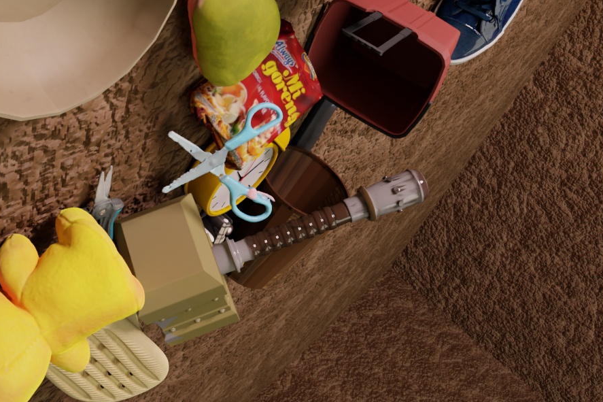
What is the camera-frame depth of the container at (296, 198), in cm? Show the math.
Opposite edges: (323, 160), (237, 283)
Physical span across the view ~ 20.1 cm
Span in the image = sqrt((323 - 237)**2 + (283 - 160)**2) = 150 px
Focal length ~ 620 px
Depth = focal length * physical span / span in the image = 620 * 20.1 / 150 = 83.1 cm
